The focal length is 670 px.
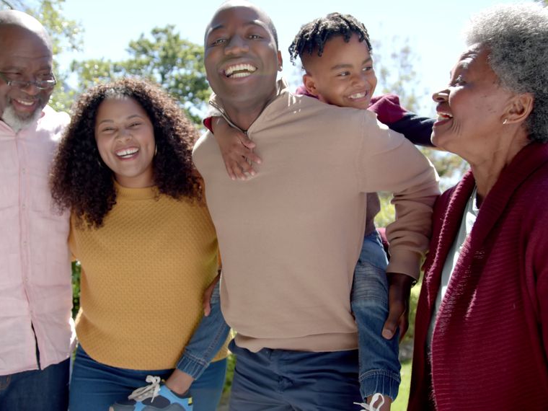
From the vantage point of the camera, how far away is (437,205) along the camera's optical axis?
2406 mm

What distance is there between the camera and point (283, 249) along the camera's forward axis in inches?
92.8

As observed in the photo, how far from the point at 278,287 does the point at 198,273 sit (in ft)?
2.11

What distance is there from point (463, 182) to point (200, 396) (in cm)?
148

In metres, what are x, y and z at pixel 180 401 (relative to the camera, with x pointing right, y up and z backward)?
(-0.39, -0.82, -2.78)

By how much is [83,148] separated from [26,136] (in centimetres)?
25

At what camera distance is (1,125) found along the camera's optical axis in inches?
111

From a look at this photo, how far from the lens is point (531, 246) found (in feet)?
5.82

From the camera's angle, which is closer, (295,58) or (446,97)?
(446,97)

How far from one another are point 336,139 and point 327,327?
0.66 m

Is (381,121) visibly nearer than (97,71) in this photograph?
Yes

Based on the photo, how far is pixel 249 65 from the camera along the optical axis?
2457mm

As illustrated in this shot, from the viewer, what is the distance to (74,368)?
2907 millimetres

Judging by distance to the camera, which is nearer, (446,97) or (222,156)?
(446,97)

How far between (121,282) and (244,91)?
0.99 meters

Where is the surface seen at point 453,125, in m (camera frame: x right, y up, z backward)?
(0.55, 0.25, -2.08)

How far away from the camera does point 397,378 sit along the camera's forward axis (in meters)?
2.32

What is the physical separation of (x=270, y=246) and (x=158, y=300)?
715 millimetres

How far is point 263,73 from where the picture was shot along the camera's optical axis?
2489 mm

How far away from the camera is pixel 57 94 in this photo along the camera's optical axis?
22.6 feet

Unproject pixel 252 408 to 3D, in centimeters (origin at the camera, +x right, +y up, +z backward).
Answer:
(-8, -75, -248)

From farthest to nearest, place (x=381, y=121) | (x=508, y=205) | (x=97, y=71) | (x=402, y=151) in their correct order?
1. (x=97, y=71)
2. (x=381, y=121)
3. (x=402, y=151)
4. (x=508, y=205)

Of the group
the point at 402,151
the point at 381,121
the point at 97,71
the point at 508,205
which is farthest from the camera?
the point at 97,71
